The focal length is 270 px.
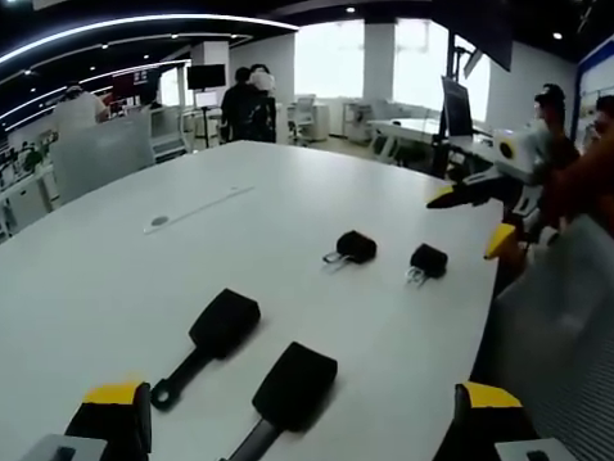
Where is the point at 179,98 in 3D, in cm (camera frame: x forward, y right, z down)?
(510.8, -280.9, -302.7)

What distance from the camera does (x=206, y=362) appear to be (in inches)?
9.31

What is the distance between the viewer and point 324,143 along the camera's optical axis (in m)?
4.32

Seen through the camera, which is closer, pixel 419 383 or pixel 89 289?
pixel 419 383

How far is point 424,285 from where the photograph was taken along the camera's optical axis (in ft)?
1.12

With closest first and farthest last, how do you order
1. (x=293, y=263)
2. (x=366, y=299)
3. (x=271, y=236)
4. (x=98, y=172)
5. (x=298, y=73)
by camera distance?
1. (x=366, y=299)
2. (x=293, y=263)
3. (x=271, y=236)
4. (x=98, y=172)
5. (x=298, y=73)

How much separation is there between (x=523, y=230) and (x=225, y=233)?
448 millimetres

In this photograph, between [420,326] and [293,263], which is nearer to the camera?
[420,326]

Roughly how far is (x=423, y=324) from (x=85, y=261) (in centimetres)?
55.0

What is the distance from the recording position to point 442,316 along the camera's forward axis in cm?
29.2

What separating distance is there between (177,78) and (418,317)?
676.4 cm

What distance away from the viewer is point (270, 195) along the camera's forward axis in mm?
590

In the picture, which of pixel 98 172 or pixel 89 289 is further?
pixel 98 172

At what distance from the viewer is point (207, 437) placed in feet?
0.55

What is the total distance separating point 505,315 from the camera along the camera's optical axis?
0.893 feet

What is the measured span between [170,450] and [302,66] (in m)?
6.05

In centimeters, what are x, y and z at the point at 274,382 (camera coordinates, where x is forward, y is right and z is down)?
(20.0, -2.7, 12.6)

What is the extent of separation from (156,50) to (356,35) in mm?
4624

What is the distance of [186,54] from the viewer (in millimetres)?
5218

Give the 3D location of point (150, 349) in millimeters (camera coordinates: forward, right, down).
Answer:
(241, -171, 128)

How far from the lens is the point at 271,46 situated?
5179mm

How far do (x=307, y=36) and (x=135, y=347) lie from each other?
606.2cm

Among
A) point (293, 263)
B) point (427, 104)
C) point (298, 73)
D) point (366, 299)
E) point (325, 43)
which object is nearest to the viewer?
point (366, 299)
